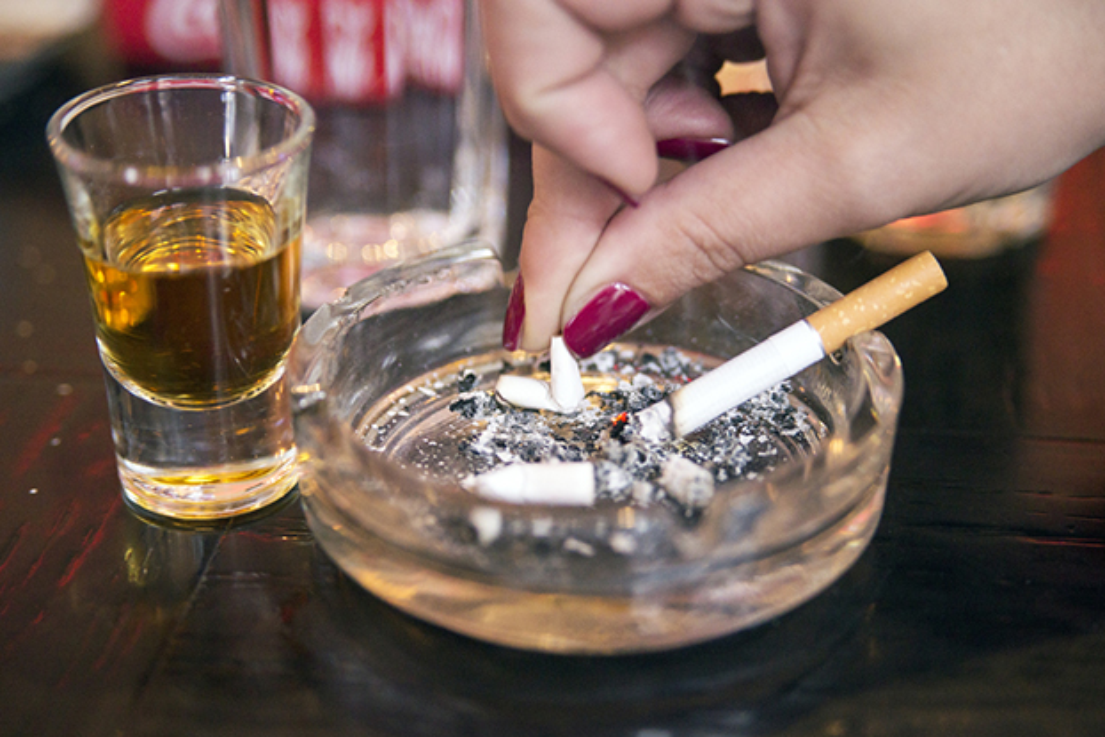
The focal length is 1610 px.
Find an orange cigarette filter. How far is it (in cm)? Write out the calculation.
Pixel: (878, 301)
Endpoints: (818, 332), (938, 267)
Size in the image = √((938 − 818)² + (332 − 267)²) = 136 px
True size ≈ 2.5 cm
Distance = focal length × true size / size in the image = 1610 × 2.5 / 136 = 29.6 cm
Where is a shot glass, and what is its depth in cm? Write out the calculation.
Pixel: (192, 281)
Endpoints: (174, 75), (210, 515)
Size in the image = √((210 − 174)² + (515 − 75)²) = 441 px
True size ≈ 7.6 cm
Distance = focal length × true size / size in the image = 1610 × 7.6 / 441 = 27.7 cm
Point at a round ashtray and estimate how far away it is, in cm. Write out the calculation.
Pixel: (599, 547)
Endpoints: (295, 435), (882, 499)
Size in the image = √((882 − 295)² + (499 − 435)²) = 590 px
True size ≈ 9.5 cm
Distance = focal length × true size / size in the image = 1610 × 9.5 / 590 = 25.9 cm
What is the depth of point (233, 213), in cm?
27.3
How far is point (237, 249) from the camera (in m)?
0.28
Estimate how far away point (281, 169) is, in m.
0.27
